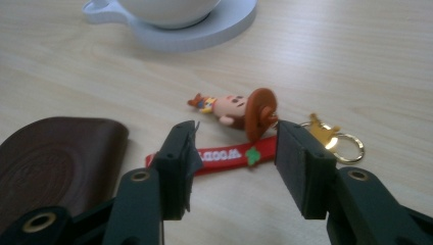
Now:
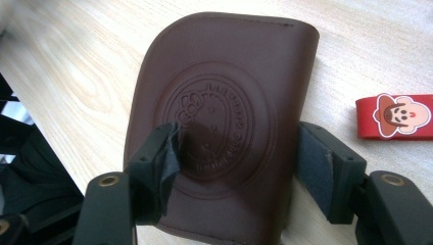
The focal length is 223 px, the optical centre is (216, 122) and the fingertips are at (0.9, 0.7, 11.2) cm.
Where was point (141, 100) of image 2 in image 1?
out of view
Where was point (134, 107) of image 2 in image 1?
out of view
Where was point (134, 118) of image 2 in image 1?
out of view
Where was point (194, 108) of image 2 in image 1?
[32, 174]
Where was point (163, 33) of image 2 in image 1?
[21, 130]
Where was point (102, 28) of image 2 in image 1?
out of view
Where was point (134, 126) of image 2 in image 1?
out of view
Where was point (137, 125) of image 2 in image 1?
out of view
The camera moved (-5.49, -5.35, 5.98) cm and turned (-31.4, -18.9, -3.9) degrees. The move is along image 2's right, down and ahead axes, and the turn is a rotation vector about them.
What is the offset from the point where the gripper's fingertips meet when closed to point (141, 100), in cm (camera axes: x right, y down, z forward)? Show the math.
Match in image 1: out of view, so can't triangulate
Depth by eye ≈ 11.9 cm
Right of the camera = (x - centre x) · depth / focal length = (141 - 216) · 11.9 / 223 = -4.0 cm
Down from the camera = (y - centre y) · depth / focal length = (100 - 122) · 11.9 / 223 = -1.2 cm
Offset = (right, down, depth) - fingertips = (-4.0, -1.2, 11.9) - (0.9, 0.7, 11.2) = (-4.9, -1.9, 0.7) cm
Would the fingertips close on that exact spot? maybe
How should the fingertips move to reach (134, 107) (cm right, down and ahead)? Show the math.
Match in image 1: out of view, so can't triangulate
Depth by eye ≈ 12.2 cm
Right of the camera = (x - centre x) · depth / focal length = (134 - 216) · 12.2 / 223 = -4.5 cm
Down from the camera = (y - centre y) · depth / focal length = (107 - 122) · 12.2 / 223 = -0.8 cm
Offset = (right, down, depth) - fingertips = (-4.5, -0.8, 12.2) - (0.9, 0.7, 11.2) = (-5.4, -1.5, 1.0) cm
Would the fingertips close on that exact spot? no
